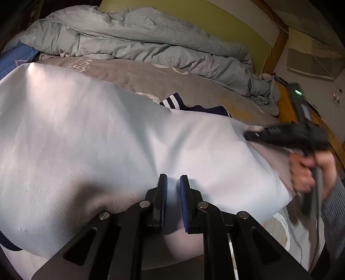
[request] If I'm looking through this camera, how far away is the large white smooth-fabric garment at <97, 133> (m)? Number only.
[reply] 0.093
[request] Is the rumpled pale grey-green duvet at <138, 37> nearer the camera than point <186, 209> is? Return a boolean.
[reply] false
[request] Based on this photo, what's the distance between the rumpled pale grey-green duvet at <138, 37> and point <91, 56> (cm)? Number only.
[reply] 19.4
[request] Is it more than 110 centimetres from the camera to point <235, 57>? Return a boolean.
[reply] false
